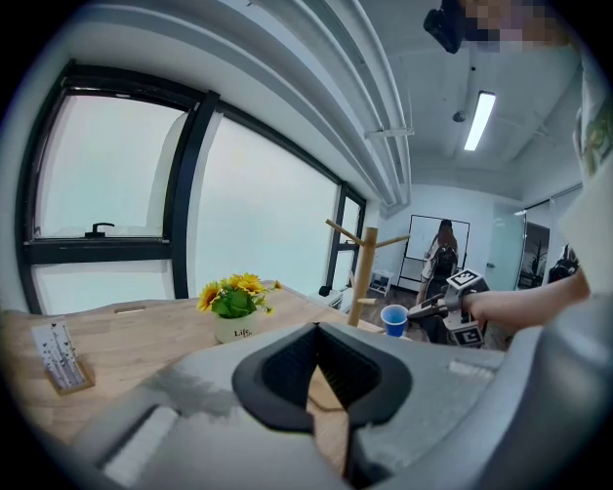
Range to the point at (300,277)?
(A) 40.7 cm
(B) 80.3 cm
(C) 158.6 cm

(C) 158.6 cm

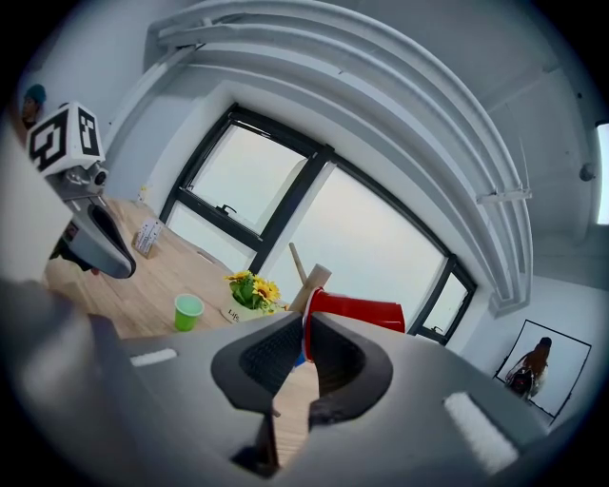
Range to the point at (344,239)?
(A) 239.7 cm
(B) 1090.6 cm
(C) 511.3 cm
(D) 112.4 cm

(D) 112.4 cm

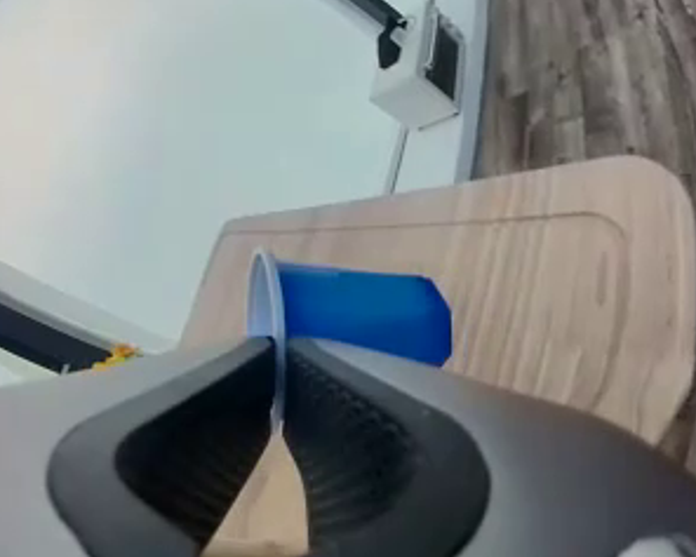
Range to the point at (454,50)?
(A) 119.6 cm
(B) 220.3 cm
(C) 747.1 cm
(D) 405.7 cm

(A) 119.6 cm

